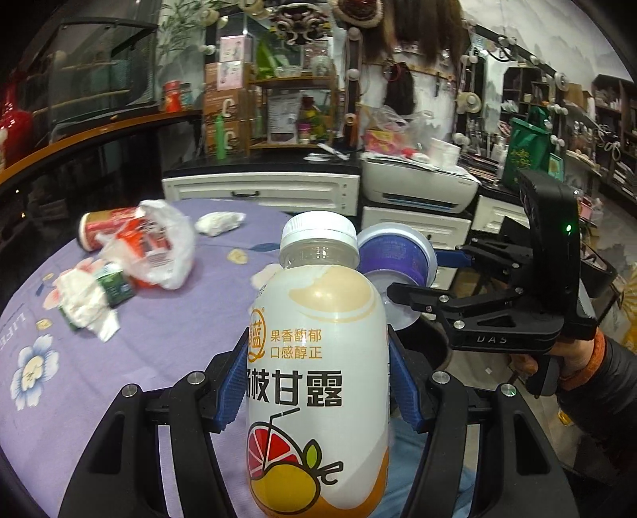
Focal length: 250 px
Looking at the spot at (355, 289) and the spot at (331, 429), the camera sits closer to the spot at (331, 429).
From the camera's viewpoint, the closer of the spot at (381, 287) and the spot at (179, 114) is the spot at (381, 287).
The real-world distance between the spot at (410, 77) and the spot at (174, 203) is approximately 105.9 cm.
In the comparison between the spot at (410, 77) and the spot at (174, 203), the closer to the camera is the spot at (174, 203).
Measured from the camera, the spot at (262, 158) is 84.2 cm away.
